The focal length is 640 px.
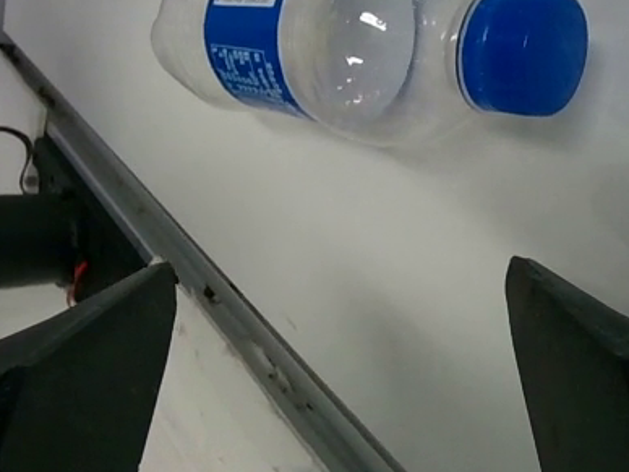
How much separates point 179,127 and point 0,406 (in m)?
0.28

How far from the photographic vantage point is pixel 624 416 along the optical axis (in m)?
0.08

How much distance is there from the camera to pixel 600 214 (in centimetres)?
17.1

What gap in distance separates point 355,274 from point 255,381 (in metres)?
0.09

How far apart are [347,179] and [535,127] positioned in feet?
0.28

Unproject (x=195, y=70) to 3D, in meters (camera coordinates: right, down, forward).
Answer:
(-0.042, -0.058, 0.225)

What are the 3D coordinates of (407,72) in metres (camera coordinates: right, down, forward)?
(0.026, -0.045, 0.172)

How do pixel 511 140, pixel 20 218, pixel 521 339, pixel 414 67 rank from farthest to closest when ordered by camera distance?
pixel 20 218 → pixel 511 140 → pixel 414 67 → pixel 521 339

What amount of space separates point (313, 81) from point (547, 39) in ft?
0.22

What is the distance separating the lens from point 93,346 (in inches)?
4.35

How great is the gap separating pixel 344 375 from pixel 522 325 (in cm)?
13.0

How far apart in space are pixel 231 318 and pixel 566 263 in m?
0.18

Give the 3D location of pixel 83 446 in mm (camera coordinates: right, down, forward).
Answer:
(-37, 34, 107)

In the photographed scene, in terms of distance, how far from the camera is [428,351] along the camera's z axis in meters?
0.22

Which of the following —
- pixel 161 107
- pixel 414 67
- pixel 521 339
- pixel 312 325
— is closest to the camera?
pixel 521 339

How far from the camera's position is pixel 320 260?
26.6cm

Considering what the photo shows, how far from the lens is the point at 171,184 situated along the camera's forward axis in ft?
1.18

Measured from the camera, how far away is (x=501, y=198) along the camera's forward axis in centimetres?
19.6

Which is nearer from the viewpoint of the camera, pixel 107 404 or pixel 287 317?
pixel 107 404

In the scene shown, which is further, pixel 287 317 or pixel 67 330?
pixel 287 317

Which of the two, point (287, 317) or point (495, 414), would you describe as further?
point (287, 317)

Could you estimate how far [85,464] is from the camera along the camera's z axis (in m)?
0.11

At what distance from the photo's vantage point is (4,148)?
23.50 inches
